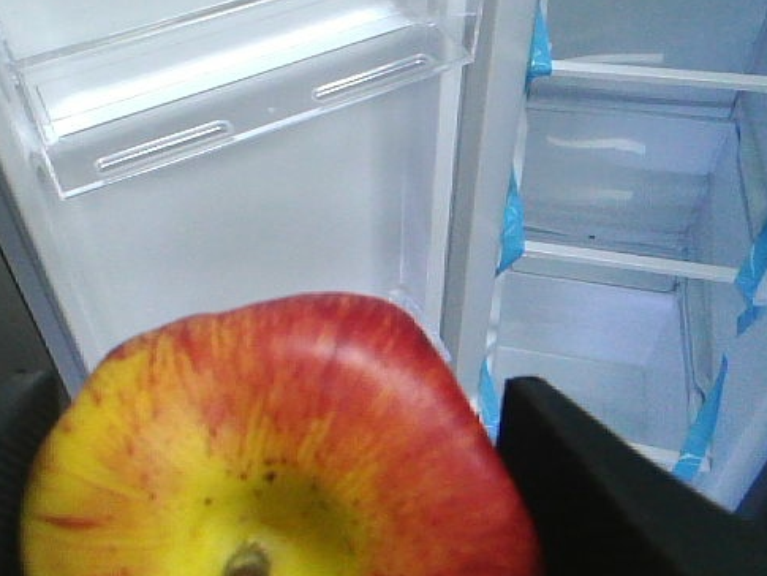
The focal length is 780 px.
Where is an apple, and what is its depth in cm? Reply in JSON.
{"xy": [266, 469], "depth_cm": 9.3}
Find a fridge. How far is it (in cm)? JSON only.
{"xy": [487, 105], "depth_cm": 67.1}
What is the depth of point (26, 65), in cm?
37.7
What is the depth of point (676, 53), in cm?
110.7
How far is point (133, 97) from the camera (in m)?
0.468
